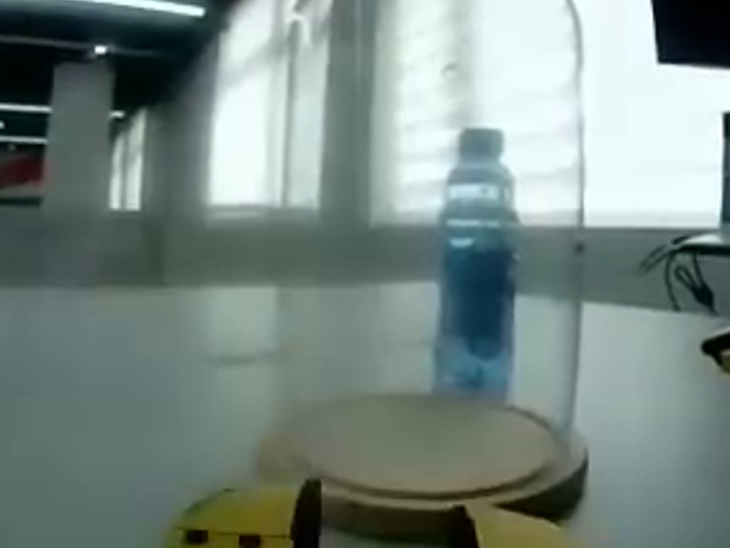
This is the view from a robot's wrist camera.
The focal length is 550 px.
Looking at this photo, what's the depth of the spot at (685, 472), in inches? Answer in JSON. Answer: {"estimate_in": 9.6}
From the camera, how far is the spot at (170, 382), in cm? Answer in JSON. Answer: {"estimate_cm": 42.3}
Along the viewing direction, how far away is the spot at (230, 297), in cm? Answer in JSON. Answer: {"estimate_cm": 102.3}
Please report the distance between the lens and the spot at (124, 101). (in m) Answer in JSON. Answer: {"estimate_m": 4.993}
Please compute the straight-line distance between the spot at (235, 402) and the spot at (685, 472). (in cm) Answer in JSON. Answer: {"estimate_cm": 30.0}
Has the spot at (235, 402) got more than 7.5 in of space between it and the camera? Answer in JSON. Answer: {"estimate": true}
